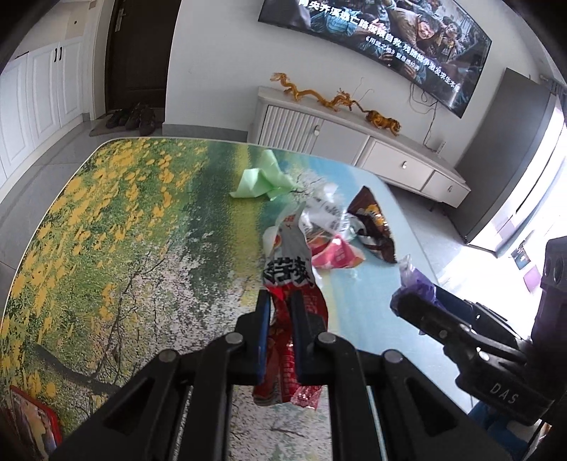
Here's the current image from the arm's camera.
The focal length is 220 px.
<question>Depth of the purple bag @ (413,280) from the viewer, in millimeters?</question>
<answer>124 mm</answer>
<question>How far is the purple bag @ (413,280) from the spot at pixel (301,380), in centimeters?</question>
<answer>10.3 cm</answer>
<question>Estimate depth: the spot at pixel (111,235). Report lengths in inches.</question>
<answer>7.2 in</answer>
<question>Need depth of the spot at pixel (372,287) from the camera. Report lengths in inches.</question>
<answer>9.0 in</answer>
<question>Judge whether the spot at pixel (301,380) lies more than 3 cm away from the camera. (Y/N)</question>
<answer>Y</answer>
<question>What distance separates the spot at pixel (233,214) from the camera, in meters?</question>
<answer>0.248 m</answer>
